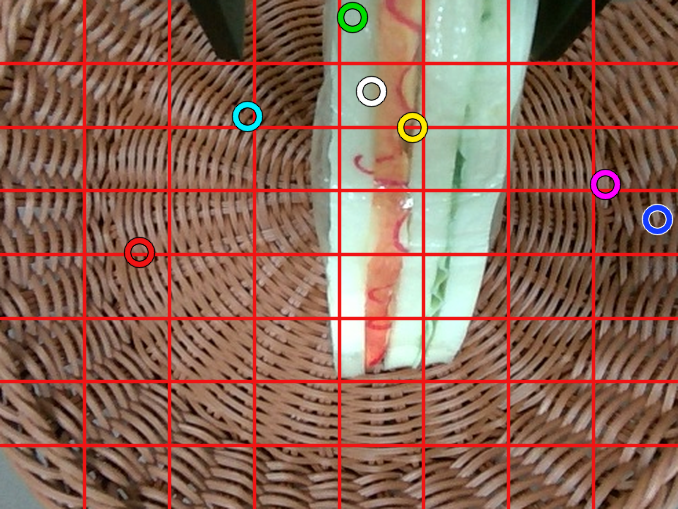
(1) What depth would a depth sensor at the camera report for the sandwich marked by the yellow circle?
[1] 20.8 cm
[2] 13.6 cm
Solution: 2
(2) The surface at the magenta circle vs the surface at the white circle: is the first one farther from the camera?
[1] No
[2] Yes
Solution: 2
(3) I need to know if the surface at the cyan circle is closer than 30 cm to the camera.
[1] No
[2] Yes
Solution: 2
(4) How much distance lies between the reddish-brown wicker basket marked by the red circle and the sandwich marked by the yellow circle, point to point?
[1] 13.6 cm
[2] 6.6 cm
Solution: 1
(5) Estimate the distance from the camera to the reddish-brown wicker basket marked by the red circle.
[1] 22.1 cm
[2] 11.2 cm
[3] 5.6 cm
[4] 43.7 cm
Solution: 1
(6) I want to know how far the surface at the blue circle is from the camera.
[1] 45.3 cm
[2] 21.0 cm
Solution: 2
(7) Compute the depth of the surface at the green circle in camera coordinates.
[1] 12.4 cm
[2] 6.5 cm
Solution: 1
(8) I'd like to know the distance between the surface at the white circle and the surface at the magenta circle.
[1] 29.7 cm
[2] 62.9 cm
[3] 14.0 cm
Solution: 3
